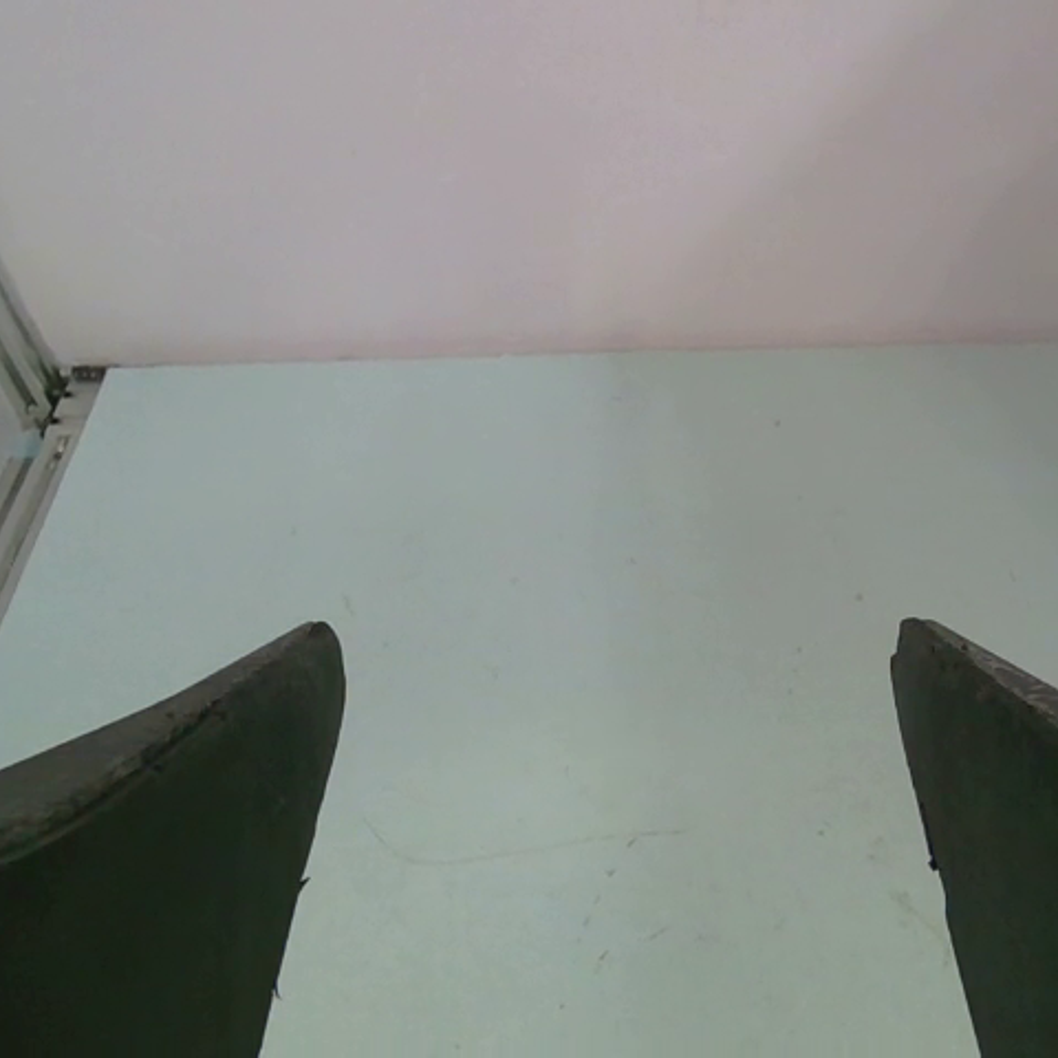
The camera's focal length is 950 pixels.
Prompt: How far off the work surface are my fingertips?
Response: 35.0 cm.

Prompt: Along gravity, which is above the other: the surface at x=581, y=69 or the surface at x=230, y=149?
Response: The surface at x=581, y=69.

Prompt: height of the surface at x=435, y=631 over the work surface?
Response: 0.0 cm.

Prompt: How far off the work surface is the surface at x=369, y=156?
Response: 16.0 cm.

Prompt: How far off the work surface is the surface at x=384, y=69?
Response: 21.6 cm.

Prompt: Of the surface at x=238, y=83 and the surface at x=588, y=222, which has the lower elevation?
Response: The surface at x=588, y=222.

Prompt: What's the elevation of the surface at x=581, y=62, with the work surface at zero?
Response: 21.9 cm.

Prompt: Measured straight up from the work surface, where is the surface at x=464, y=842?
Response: 0.0 cm.

